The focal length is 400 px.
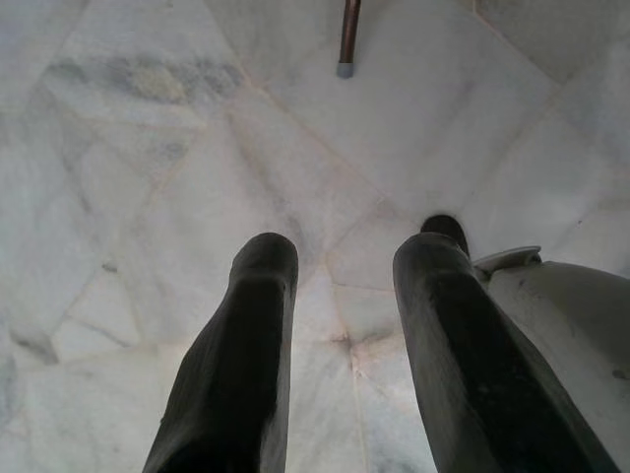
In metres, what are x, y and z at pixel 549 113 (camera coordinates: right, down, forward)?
(0.314, -0.165, 0.537)

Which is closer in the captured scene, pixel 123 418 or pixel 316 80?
pixel 316 80

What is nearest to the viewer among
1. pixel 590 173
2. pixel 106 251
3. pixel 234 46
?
pixel 590 173

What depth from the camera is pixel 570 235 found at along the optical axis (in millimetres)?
545

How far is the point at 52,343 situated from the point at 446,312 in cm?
83.8

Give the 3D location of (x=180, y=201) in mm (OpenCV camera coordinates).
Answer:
(-215, -56, 641)

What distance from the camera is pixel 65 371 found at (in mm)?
723

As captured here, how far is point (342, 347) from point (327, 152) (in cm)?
29.5

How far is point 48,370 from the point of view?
0.73m

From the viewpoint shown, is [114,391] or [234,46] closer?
[234,46]

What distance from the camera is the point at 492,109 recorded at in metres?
0.55

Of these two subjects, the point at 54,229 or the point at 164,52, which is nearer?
the point at 164,52

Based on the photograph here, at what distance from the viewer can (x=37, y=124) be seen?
0.69 meters

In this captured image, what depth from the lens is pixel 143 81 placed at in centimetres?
63.5

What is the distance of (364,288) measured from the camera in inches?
23.70

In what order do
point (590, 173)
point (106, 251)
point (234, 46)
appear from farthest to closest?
point (106, 251) > point (234, 46) > point (590, 173)

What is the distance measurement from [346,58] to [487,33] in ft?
0.64

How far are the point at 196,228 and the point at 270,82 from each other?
0.25m

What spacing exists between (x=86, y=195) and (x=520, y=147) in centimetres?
67.9

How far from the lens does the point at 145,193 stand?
653mm

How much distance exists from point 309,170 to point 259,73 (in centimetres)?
16.3

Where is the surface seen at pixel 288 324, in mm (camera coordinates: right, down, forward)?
(-5, 16, 76)

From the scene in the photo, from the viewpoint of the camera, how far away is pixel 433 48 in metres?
0.55
